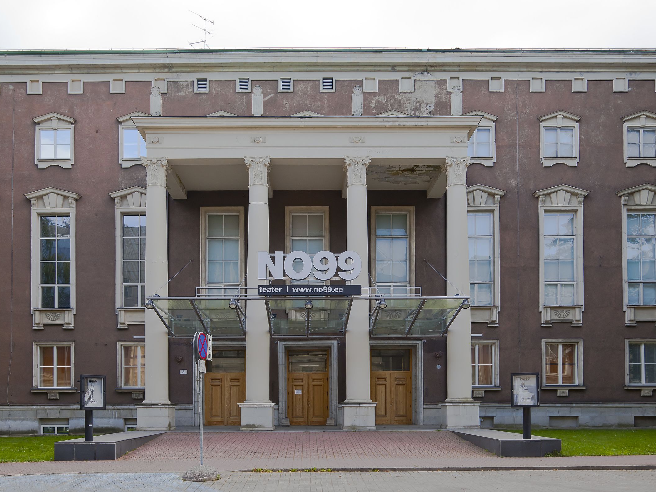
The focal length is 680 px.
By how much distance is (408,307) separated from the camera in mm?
21789

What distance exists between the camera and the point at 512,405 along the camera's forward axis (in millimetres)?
17333

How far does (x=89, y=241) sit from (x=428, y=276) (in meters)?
12.7

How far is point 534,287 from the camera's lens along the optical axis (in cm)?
2554

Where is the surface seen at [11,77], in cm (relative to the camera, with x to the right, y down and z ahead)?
(-1197, -636, 2544)

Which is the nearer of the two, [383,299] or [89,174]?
[383,299]

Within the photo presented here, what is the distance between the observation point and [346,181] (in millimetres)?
23592

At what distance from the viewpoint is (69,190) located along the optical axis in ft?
82.8

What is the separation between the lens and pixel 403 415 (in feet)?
81.6

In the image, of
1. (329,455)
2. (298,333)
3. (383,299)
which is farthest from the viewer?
(298,333)

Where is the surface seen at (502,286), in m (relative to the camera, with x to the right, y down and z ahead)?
(6.45, 1.50, 25.45)

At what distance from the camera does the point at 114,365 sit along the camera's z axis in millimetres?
24746

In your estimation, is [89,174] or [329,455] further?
[89,174]

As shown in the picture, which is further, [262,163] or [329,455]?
[262,163]

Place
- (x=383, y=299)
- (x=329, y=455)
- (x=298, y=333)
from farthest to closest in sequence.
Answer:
(x=298, y=333) → (x=383, y=299) → (x=329, y=455)

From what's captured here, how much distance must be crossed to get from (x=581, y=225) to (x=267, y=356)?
12.7 m

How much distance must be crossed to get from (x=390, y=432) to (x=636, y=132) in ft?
48.7

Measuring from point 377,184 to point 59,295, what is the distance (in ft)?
41.0

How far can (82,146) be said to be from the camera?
83.2ft

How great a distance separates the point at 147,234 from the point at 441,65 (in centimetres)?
1251

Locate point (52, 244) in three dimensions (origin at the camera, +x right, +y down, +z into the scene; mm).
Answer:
(-10322, -57, 25266)

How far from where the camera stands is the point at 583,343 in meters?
25.3

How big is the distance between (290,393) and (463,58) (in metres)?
13.9
